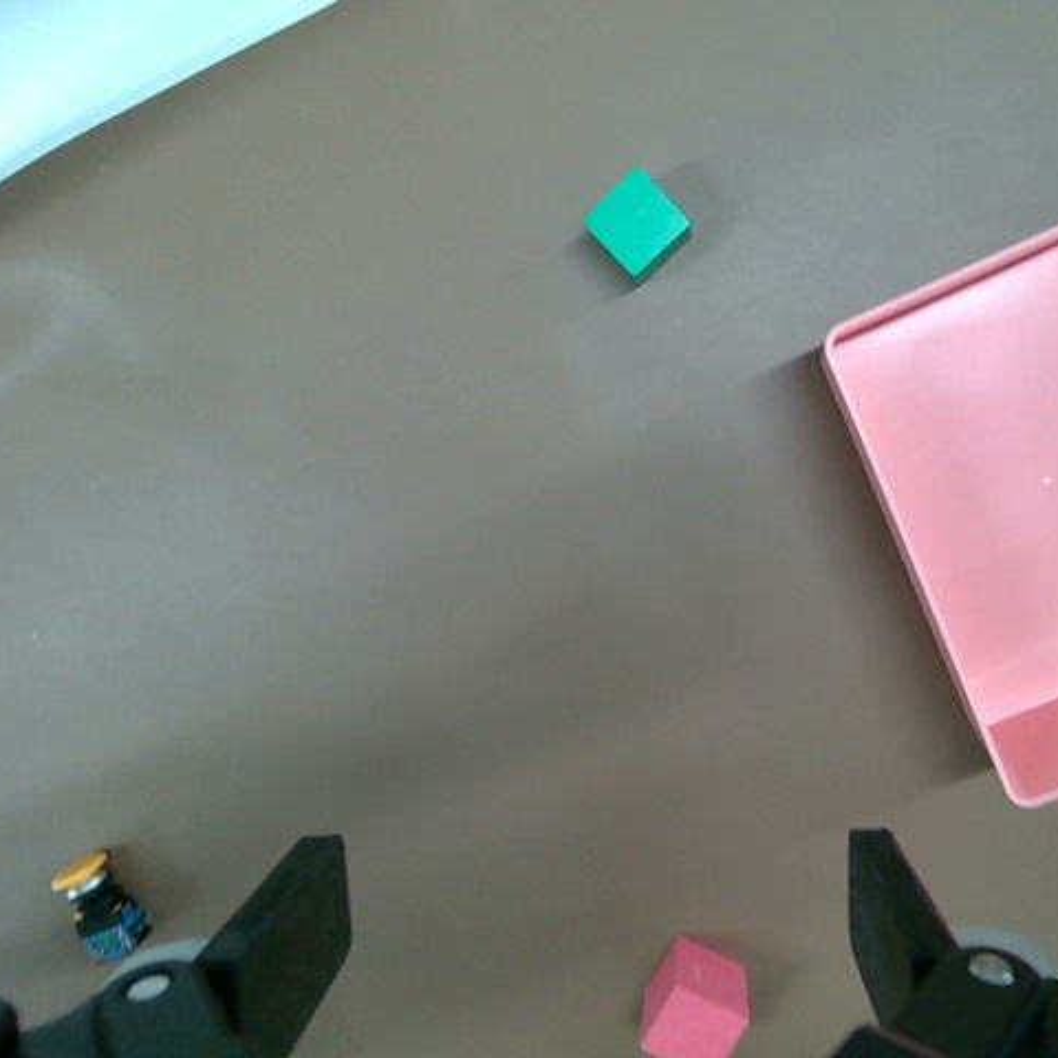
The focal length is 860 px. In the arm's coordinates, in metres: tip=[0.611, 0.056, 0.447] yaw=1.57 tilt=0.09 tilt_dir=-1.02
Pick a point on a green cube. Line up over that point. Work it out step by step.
Green cube: pixel (633, 221)
Where the gripper would land: (685, 511)
Offset right in the picture: about -0.029 m
Offset up in the picture: about 0.190 m
Picture right, in the arm's axes = (cos(yaw), sin(yaw)) = (cos(1.57), sin(1.57)) = (0.001, 1.000)
Picture up, in the arm's axes = (-sin(yaw), cos(yaw)) = (-1.000, 0.001)
Move = offset right * picture right + offset up * picture up = -0.029 * (0.001, 1.000) + 0.190 * (-1.000, 0.001) = (-0.190, -0.029) m
New position = tip + move = (0.611, 0.056) + (-0.190, -0.029) = (0.421, 0.027) m
Distance to move = sqrt((-0.190)^2 + (-0.029)^2) = 0.192 m
Lined up before moving (within 0.02 m)? 0.192 >= 0.02, so no
